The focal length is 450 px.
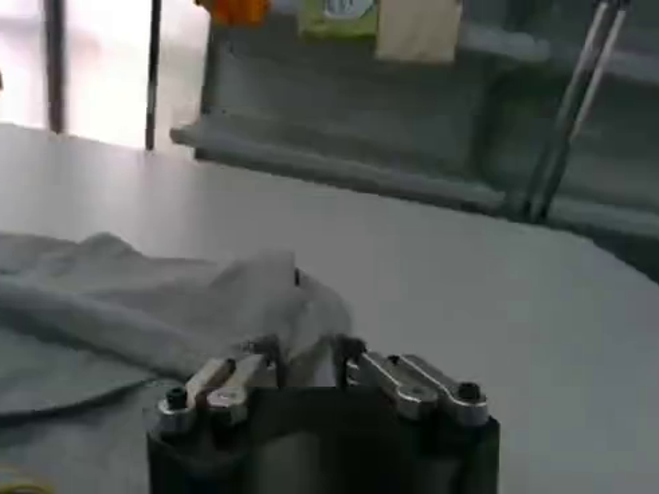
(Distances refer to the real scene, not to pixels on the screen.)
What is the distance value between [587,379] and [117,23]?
1.886 metres

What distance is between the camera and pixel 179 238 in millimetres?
371

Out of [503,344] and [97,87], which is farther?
[97,87]

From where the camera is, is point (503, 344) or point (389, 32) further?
point (389, 32)

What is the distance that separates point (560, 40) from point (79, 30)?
163.7cm

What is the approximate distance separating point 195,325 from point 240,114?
4.487 ft

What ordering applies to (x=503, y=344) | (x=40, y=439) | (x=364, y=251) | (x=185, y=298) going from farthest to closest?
(x=364, y=251), (x=503, y=344), (x=185, y=298), (x=40, y=439)

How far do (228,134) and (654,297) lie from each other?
1010mm

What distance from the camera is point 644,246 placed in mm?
1575

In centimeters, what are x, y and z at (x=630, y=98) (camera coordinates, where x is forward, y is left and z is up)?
(144.9, -93.2, 46.0)

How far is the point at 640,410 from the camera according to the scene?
0.279 meters

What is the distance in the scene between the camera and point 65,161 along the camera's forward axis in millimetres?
510

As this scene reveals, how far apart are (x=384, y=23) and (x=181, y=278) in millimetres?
964

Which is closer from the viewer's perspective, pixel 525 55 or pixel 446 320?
pixel 446 320

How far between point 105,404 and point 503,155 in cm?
148.1

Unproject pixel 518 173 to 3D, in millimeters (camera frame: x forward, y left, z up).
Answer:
(1455, -597, 231)

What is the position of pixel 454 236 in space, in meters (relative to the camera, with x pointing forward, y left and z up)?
(0.535, -0.146, 0.012)

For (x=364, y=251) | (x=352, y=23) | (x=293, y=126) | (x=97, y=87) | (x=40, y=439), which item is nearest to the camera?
(x=40, y=439)

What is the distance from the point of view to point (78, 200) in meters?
0.406

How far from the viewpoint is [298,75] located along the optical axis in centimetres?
145.9

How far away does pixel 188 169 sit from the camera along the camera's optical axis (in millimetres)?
581

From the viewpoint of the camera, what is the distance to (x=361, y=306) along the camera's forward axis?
0.327 metres

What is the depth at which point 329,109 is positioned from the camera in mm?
1491
